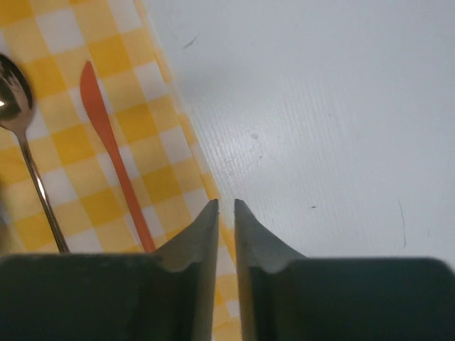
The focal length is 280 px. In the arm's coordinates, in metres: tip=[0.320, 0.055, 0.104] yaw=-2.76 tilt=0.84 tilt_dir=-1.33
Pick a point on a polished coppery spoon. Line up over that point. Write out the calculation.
Polished coppery spoon: pixel (16, 97)
Spot straight below the gripper: (212, 190)
Gap right in the picture: about -0.133 m
Gap up in the picture: about 0.067 m
Picture right, in the arm's axes = (cos(yaw), sin(yaw)) = (cos(-2.76), sin(-2.76)) = (-0.928, -0.372)
Picture up, in the arm's axes = (-sin(yaw), cos(yaw)) = (0.372, -0.928)
Move = gap right * picture right + gap up * picture up = -0.133 * (-0.928, -0.372) + 0.067 * (0.372, -0.928) = (0.148, -0.013) m
Target = tip + move = (0.320, 0.055) + (0.148, -0.013) = (0.468, 0.042) m
Length of the move = sqrt(0.148^2 + (-0.013)^2) = 0.149 m
Already lined up (within 0.02 m)? 0.149 >= 0.02, so no
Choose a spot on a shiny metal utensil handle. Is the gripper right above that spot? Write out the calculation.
Shiny metal utensil handle: pixel (57, 234)
Spot straight below the gripper: (212, 190)
Gap right in the picture: about -0.119 m
Gap up in the picture: about -0.030 m
Picture right, in the arm's axes = (cos(yaw), sin(yaw)) = (cos(-2.76), sin(-2.76)) = (-0.928, -0.372)
Picture up, in the arm's axes = (-sin(yaw), cos(yaw)) = (0.372, -0.928)
Move = gap right * picture right + gap up * picture up = -0.119 * (-0.928, -0.372) + (-0.030) * (0.372, -0.928) = (0.099, 0.072) m
Target = tip + move = (0.320, 0.055) + (0.099, 0.072) = (0.419, 0.127) m
Length of the move = sqrt(0.099^2 + 0.072^2) = 0.122 m
Lined up (within 0.02 m)? 0.122 >= 0.02, so no
